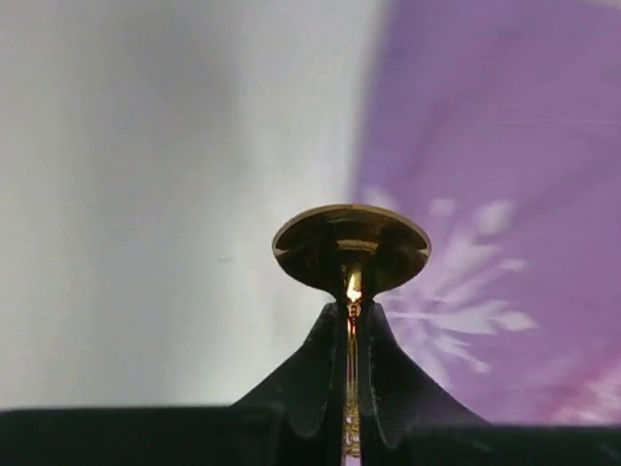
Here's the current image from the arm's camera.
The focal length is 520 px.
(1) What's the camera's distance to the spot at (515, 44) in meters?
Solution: 0.199 m
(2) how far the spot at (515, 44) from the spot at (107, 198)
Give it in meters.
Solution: 0.170 m
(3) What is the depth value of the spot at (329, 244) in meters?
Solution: 0.129 m
